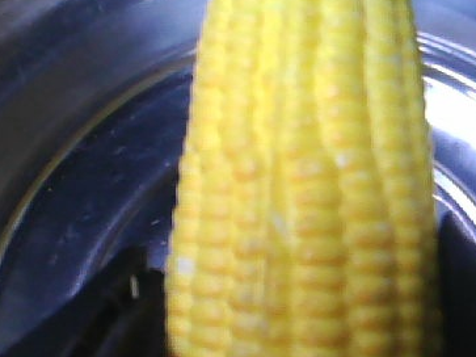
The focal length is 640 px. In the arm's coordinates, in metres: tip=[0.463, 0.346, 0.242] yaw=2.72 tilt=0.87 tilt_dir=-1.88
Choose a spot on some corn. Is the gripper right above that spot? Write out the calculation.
Corn: at (304, 314)
Going straight down, the gripper lands at: (298, 289)
Error right in the image ≈ 0.005 m
Error up in the image ≈ -0.010 m
Image right, in the arm's axes = (cos(yaw), sin(yaw)) = (cos(2.72), sin(2.72)) = (-0.912, 0.409)
Image up, in the arm's axes = (-sin(yaw), cos(yaw)) = (-0.409, -0.912)
Move = error right * image right + error up * image up = 0.005 * (-0.912, 0.409) + (-0.010) * (-0.409, -0.912) = (0.000, 0.011) m
Goal = tip + move = (0.463, 0.346) + (0.000, 0.011) = (0.463, 0.357) m
Distance to move = sqrt(0.000^2 + 0.011^2) = 0.011 m
Lined up (within 0.02 m)? 0.011 < 0.02, so yes
